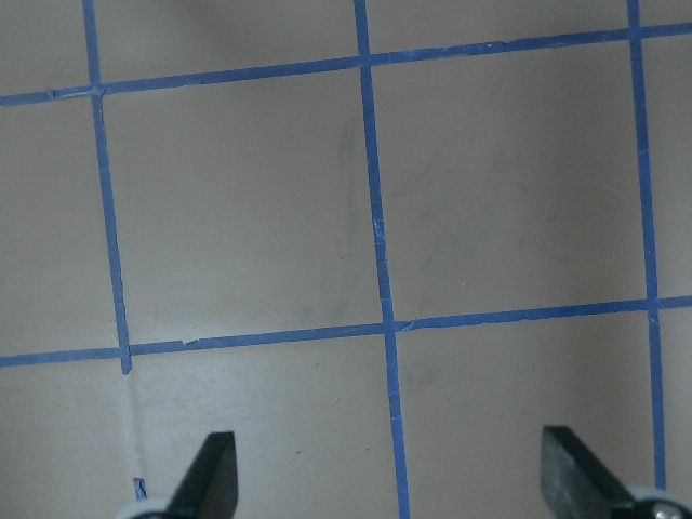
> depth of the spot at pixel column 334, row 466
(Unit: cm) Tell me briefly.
I'd estimate 47.3cm.
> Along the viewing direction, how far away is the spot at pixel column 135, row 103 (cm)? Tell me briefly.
It's roughly 45.4cm from the lens.
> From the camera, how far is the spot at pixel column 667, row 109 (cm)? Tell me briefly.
Approximately 44.2cm.
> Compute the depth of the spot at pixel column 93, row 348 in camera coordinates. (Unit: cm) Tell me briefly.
Approximately 47.0cm.
